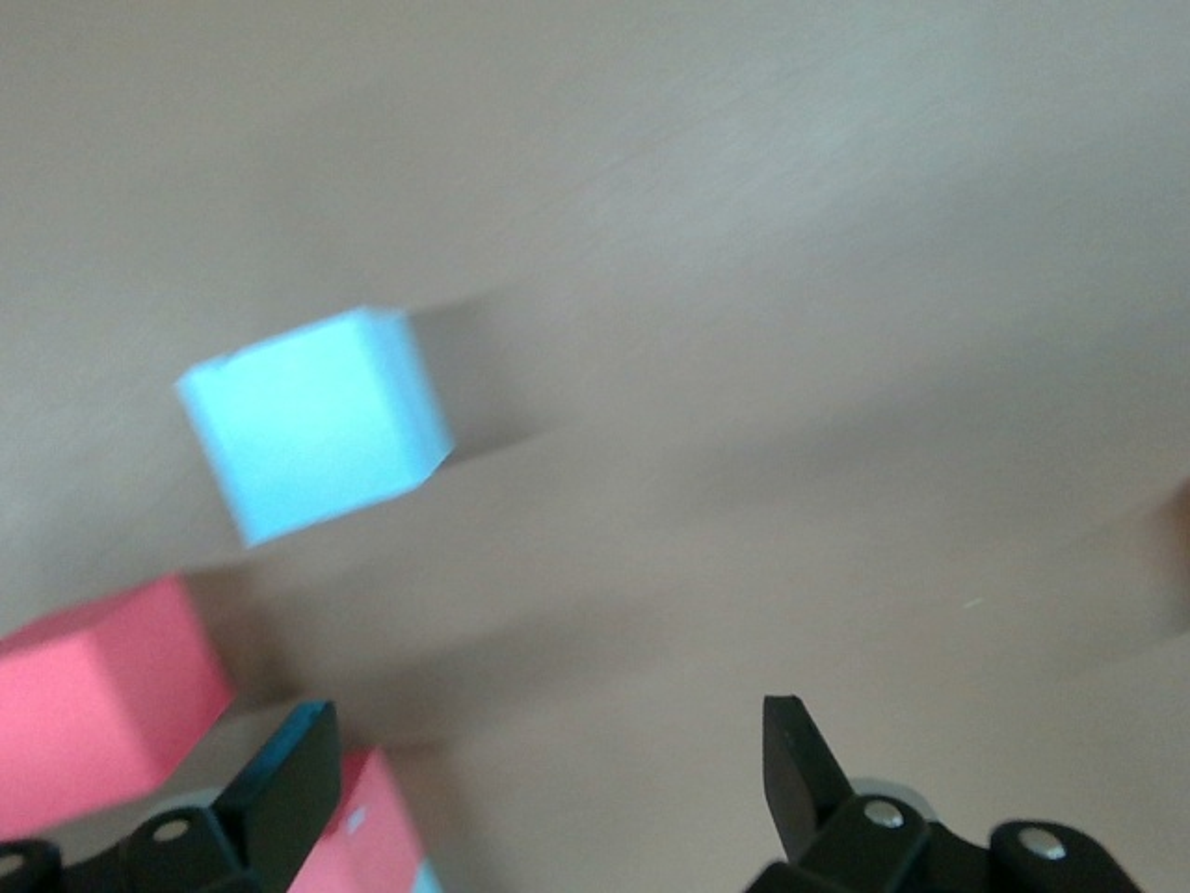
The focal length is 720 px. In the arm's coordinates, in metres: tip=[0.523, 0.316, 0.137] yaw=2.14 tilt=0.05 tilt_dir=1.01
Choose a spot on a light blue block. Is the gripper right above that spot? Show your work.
Light blue block: pixel (320, 423)
Where the gripper would land: (562, 537)
Gap right in the image ≈ -0.076 m
Gap up in the image ≈ 0.058 m
Image right, in the arm's axes = (cos(yaw), sin(yaw)) = (cos(2.14), sin(2.14)) = (-0.539, 0.842)
Image up, in the arm's axes = (-sin(yaw), cos(yaw)) = (-0.842, -0.539)
Move = gap right × image right + gap up × image up = -0.076 × (-0.539, 0.842) + 0.058 × (-0.842, -0.539) = (-0.008, -0.095) m
New position = tip + move = (0.523, 0.316) + (-0.008, -0.095) = (0.515, 0.221) m
Distance to move = √((-0.008)² + (-0.095)²) = 0.095 m
Lined up (within 0.02 m)? 0.095 ≥ 0.02, so no
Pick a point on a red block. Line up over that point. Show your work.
Red block: pixel (114, 683)
Where the gripper would land: (562, 537)
Gap right in the image ≈ -0.151 m
Gap up in the image ≈ -0.029 m
Image right, in the arm's axes = (cos(yaw), sin(yaw)) = (cos(2.14), sin(2.14)) = (-0.539, 0.842)
Image up, in the arm's axes = (-sin(yaw), cos(yaw)) = (-0.842, -0.539)
Move = gap right × image right + gap up × image up = -0.151 × (-0.539, 0.842) + (-0.029) × (-0.842, -0.539) = (0.106, -0.112) m
New position = tip + move = (0.523, 0.316) + (0.106, -0.112) = (0.629, 0.204) m
Distance to move = √(0.106² + (-0.112)²) = 0.154 m
Already lined up (within 0.02 m)? 0.154 ≥ 0.02, so no
